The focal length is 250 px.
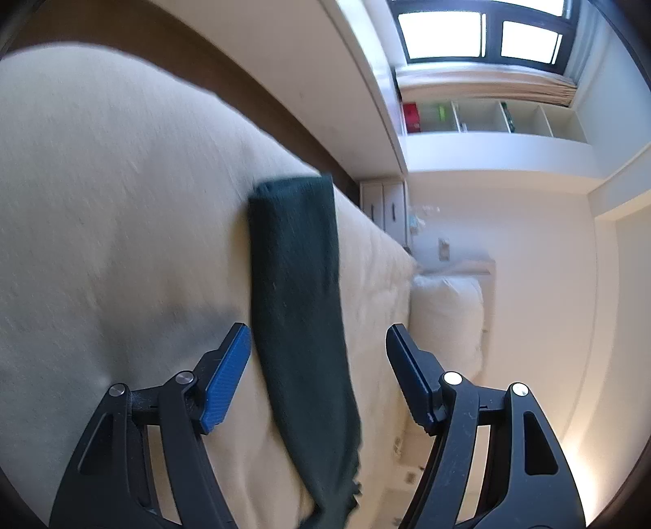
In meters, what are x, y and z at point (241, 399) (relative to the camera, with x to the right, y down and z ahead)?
(-0.046, 0.077, 0.127)

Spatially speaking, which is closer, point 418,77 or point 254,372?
point 254,372

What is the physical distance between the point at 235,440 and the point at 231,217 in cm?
12.8

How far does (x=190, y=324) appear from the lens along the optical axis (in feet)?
0.328

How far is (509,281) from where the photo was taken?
5.352 ft

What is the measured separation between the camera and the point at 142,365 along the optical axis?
7.5 centimetres

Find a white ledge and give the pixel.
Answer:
(358, 101)

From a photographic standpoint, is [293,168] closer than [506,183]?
Yes

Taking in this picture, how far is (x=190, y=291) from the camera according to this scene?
0.329 ft

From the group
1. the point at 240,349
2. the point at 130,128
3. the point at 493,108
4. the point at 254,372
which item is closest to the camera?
the point at 130,128

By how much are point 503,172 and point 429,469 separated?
7.063 ft

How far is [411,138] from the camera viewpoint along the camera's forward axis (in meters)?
1.722

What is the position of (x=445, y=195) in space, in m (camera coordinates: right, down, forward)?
(1.045, -0.586, 1.867)

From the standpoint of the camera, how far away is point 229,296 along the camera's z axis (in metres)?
0.123

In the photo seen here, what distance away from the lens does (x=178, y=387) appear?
0.063 meters

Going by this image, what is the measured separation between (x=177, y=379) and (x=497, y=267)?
219.0cm

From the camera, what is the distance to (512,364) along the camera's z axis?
155.4cm

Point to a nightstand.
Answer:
[387, 203]

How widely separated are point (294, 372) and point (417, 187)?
2.059m
